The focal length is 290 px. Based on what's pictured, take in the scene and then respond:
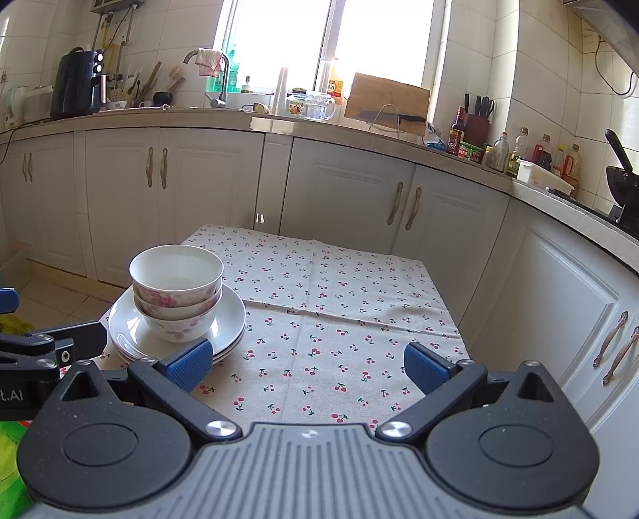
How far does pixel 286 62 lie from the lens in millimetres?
1062

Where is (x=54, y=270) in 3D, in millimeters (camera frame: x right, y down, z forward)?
(-1306, -16, 1106)

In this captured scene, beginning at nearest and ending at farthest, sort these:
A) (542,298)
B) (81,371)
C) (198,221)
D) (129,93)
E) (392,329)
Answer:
(81,371) → (392,329) → (542,298) → (198,221) → (129,93)

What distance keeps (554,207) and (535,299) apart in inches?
10.54

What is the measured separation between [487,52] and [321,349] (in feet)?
5.24

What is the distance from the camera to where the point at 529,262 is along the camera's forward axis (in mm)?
712

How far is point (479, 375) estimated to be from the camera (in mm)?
78

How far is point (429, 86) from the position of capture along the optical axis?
45.94 inches

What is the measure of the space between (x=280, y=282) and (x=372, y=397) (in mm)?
274

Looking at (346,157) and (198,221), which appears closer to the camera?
(346,157)

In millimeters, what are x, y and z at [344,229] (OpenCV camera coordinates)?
(114, -141, 948)

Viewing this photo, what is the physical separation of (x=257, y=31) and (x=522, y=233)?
1.47m

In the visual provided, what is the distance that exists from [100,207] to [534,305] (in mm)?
1541

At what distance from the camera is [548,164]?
2.906 feet

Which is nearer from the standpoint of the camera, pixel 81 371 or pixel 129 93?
pixel 81 371

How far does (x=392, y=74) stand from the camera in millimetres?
1173

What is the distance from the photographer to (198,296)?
0.951ft

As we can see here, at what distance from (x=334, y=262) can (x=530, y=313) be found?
1.974 feet

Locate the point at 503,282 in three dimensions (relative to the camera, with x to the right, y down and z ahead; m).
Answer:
(0.652, 0.030, 0.843)

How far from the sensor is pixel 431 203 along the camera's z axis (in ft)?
2.88

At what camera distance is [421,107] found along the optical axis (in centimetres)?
109.4

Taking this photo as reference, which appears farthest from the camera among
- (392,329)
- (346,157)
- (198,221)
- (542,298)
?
(198,221)

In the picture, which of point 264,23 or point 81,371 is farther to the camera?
point 264,23
